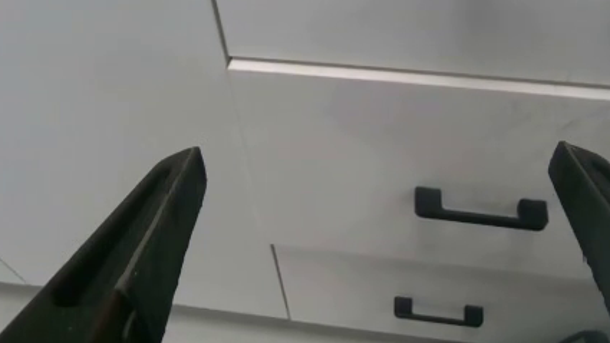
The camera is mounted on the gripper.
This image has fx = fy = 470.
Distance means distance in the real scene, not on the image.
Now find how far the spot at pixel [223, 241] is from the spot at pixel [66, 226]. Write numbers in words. Eighteen centimetres
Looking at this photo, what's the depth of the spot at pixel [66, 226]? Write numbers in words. Fifty-three centimetres
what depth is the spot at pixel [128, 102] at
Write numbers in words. Thirty-five centimetres
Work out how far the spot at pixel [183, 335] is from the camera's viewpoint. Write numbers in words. Seventy-seven centimetres
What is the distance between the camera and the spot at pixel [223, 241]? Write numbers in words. Forty-eight centimetres
